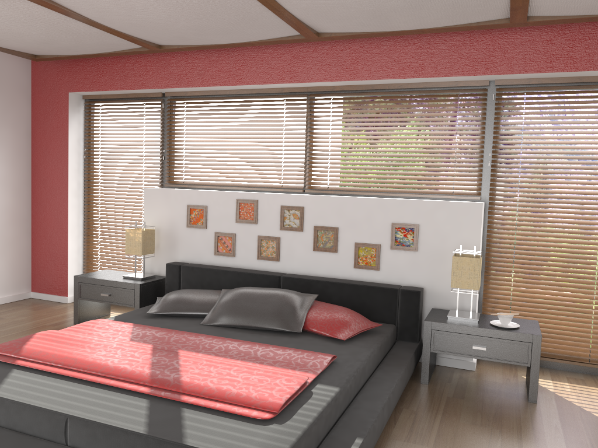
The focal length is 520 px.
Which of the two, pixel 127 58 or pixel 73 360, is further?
pixel 127 58

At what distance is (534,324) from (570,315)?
0.52 m

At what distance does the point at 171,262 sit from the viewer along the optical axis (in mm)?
4623

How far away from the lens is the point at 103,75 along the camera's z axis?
4.92m

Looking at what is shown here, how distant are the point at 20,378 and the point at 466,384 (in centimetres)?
263

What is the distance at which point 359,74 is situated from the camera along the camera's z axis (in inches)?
158

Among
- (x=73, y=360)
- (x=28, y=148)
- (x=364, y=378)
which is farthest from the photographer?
(x=28, y=148)

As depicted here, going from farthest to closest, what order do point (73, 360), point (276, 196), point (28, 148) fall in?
point (28, 148) → point (276, 196) → point (73, 360)

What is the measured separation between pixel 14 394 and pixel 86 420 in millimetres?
456

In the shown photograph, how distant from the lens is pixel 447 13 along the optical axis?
123 inches

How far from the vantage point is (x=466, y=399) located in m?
3.17

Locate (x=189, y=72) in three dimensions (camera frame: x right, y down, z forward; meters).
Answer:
(-0.97, -1.34, 4.57)

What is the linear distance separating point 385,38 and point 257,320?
7.54 ft

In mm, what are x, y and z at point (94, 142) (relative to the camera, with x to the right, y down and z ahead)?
(-2052, -825, 5206)

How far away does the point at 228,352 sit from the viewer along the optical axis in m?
2.86

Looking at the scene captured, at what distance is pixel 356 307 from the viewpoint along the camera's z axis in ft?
12.5

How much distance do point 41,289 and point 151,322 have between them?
2.49 meters

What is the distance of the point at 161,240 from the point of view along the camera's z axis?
15.3 feet

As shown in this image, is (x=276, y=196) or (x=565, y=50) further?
(x=276, y=196)

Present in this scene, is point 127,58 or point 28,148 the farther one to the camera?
point 28,148

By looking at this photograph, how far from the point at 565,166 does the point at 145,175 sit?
3.69m

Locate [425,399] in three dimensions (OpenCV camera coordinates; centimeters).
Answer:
(77, 107, 315)

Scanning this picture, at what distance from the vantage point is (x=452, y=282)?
135 inches
